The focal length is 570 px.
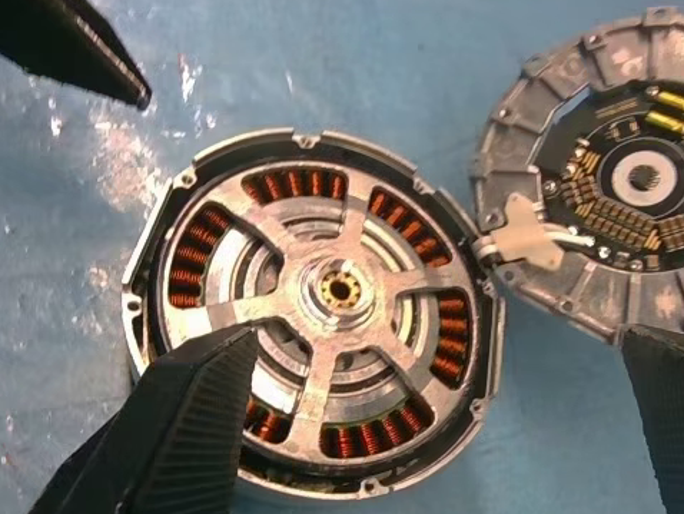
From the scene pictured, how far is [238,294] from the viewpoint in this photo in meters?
0.13

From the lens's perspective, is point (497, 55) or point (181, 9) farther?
point (497, 55)

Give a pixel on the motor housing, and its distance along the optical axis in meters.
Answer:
(142, 282), 0.126 meters

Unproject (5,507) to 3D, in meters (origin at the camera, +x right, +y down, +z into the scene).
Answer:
(-0.075, 0.056, 0.128)

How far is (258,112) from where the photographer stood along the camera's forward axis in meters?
0.19

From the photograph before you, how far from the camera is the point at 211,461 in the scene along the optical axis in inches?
3.13

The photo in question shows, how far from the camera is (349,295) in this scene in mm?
138

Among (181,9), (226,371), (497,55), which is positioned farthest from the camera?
(497,55)

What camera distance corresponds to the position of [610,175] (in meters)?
0.15

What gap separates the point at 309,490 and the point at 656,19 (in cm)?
14.7

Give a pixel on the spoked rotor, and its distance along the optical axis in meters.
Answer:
[334, 334], 0.134 meters

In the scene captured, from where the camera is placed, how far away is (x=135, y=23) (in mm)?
191

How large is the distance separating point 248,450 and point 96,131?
107 millimetres

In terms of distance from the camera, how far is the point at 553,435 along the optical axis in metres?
0.18

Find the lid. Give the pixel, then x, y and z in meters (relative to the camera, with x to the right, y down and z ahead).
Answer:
[656,175], at (0.083, -0.022, 0.145)

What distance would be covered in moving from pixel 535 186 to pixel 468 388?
0.06m

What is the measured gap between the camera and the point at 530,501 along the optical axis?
167mm

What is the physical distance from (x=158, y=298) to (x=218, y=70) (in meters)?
0.10

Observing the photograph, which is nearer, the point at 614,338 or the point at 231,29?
the point at 614,338

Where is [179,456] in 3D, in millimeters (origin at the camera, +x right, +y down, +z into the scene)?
(-20, 24, 70)
